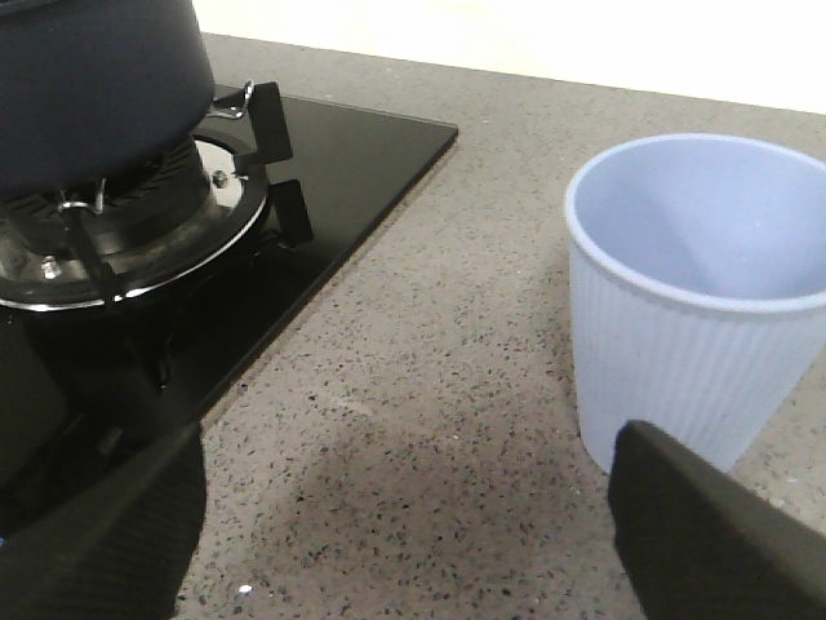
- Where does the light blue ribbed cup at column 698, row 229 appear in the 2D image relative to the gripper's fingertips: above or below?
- The light blue ribbed cup at column 698, row 229 appears above the gripper's fingertips in the 2D image.
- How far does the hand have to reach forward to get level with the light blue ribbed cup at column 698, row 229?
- Roughly 10.7 centimeters.
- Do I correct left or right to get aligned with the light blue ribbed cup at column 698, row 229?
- Right for the light blue ribbed cup at column 698, row 229.
